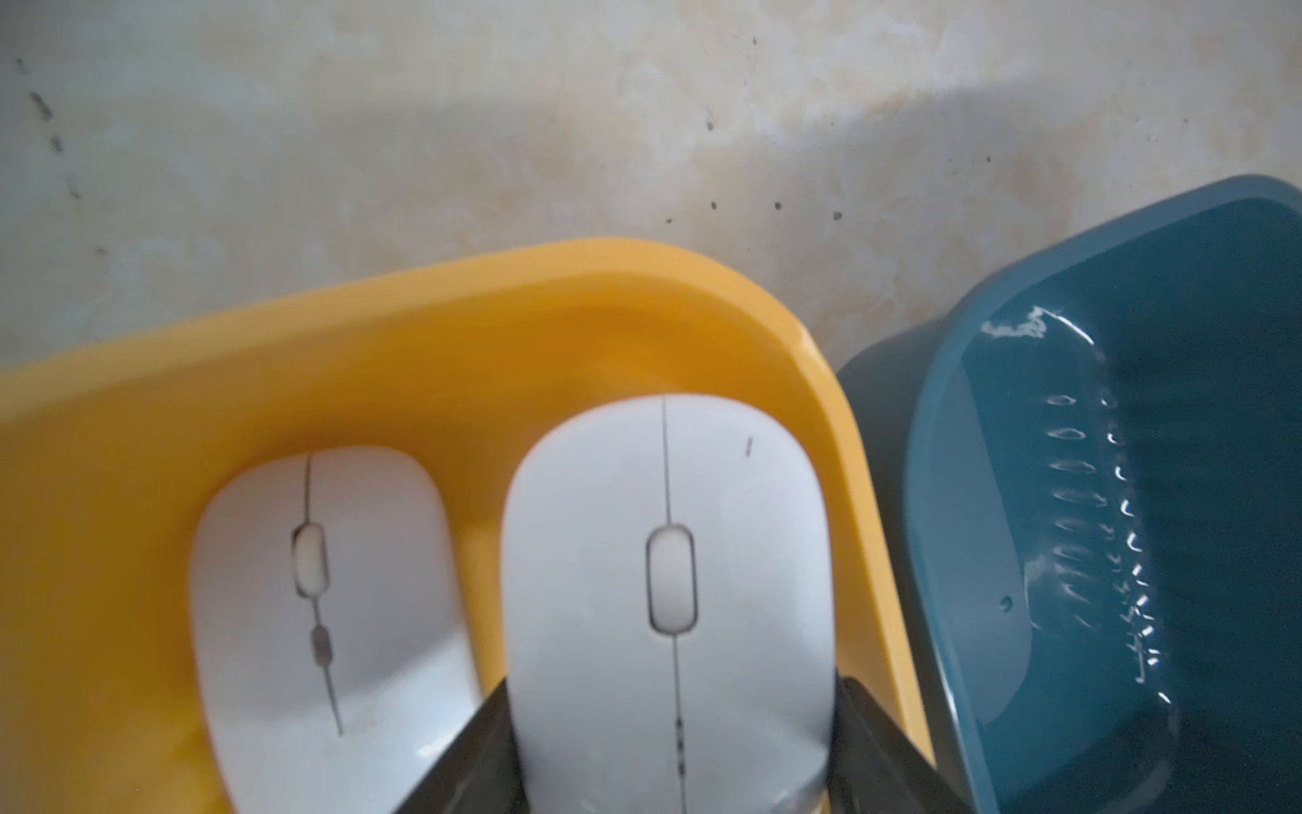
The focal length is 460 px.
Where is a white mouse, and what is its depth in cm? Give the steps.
Pixel: (666, 557)
Endpoints: (503, 613), (831, 599)
Size in pixels = sqrt((831 - 503)**2 + (613 - 599)**2) = 328 px
Physical size ~ 5.0 cm
Distance = focal length * physical size / size in pixels = 460 * 5.0 / 328 = 7.0 cm
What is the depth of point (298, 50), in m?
0.116
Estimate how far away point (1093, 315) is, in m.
0.161
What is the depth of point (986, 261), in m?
0.173
